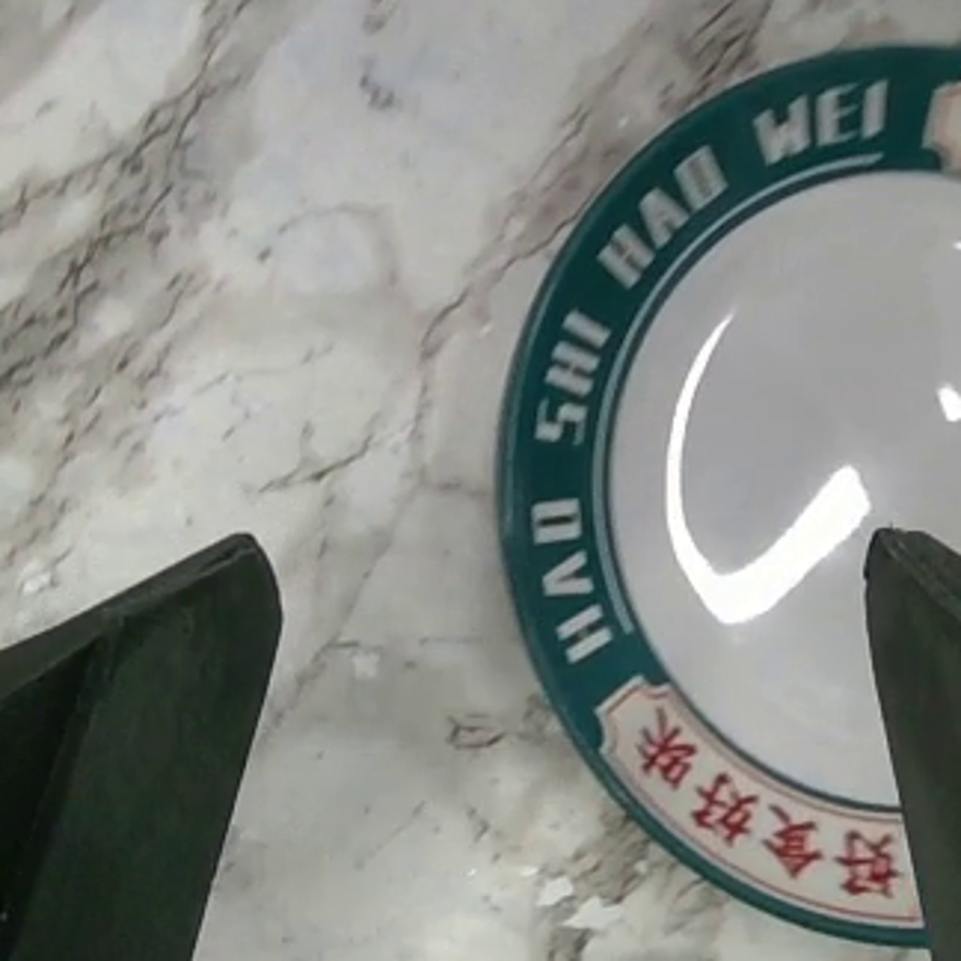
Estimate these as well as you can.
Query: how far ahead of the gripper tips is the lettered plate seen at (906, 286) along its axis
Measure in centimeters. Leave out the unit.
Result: 12.1
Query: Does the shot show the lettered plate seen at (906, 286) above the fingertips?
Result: Yes
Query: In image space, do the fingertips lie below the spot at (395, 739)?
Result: No
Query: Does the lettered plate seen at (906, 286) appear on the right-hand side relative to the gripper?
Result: Yes
